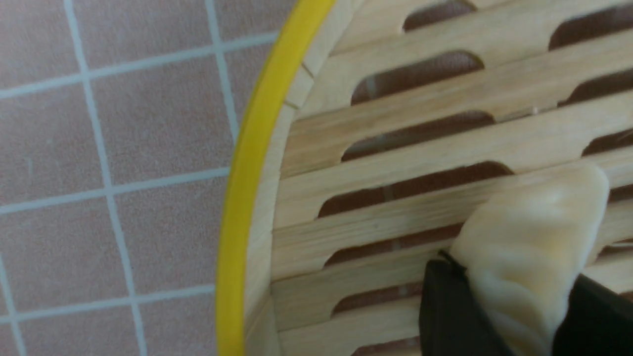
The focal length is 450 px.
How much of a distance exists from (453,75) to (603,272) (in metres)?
0.070

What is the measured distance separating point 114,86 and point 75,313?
84 mm

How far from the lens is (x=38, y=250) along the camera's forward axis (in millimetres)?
165

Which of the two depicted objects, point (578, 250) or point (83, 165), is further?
point (83, 165)

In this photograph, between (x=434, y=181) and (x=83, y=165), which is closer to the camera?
(x=434, y=181)

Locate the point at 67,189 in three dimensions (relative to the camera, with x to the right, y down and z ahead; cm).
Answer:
(-9.1, 0.2, 16.3)

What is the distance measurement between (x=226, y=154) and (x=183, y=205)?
0.024 metres

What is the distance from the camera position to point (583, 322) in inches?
3.60

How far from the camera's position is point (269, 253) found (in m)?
0.130

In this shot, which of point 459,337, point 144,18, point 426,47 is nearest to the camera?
point 459,337

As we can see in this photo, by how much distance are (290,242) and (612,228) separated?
0.091m

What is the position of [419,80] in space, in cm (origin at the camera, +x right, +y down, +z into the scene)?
(2.9, -3.0, 13.0)

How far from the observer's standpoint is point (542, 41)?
0.402 feet

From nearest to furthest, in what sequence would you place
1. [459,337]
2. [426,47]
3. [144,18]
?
[459,337]
[426,47]
[144,18]

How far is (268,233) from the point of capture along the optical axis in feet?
0.422

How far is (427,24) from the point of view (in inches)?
4.93

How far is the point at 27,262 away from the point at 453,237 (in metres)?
0.152

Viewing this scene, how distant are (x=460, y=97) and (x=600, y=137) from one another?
40mm

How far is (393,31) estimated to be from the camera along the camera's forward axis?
4.90 inches

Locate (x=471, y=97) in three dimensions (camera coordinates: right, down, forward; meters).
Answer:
(0.042, -0.024, 0.125)

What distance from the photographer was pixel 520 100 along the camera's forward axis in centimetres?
12.4

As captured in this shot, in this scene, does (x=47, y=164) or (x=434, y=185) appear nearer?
(x=434, y=185)

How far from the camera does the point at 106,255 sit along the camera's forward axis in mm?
163
